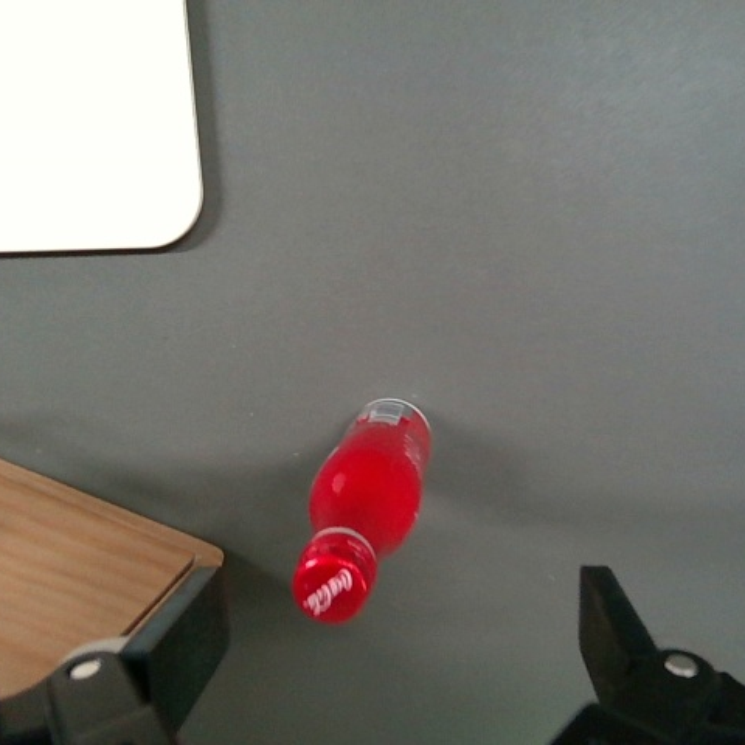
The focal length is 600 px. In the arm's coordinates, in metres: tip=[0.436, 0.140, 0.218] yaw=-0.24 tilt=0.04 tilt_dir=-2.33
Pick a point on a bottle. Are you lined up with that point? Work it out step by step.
Bottle: pixel (367, 489)
Going straight down, the gripper lands at: (426, 398)
Error right in the picture ≈ -0.022 m
Error up in the picture ≈ -0.014 m
Picture right, in the arm's axes = (cos(yaw), sin(yaw)) = (cos(-0.24), sin(-0.24)) = (0.971, -0.238)
Picture up, in the arm's axes = (-sin(yaw), cos(yaw)) = (0.238, 0.971)
Move = error right × picture right + error up × picture up = -0.022 × (0.971, -0.238) + (-0.014) × (0.238, 0.971) = (-0.025, -0.008) m
Goal = tip + move = (0.436, 0.140) + (-0.025, -0.008) = (0.411, 0.132) m
Distance to move = √((-0.025)² + (-0.008)²) = 0.026 m
Lined up (within 0.02 m)? 0.026 ≥ 0.02, so no
